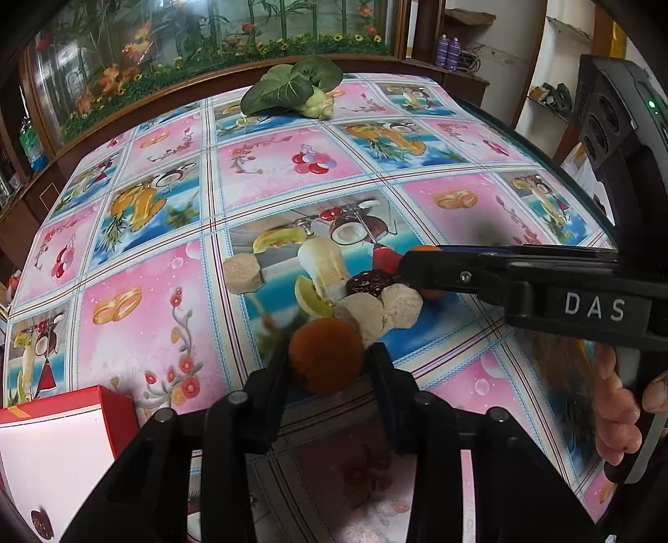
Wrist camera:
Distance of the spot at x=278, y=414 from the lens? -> Approx. 8.2 centimeters
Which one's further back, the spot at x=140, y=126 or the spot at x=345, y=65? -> The spot at x=345, y=65
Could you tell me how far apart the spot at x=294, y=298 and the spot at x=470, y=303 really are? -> Approx. 10.9 centimeters
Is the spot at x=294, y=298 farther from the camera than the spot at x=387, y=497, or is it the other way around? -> The spot at x=294, y=298
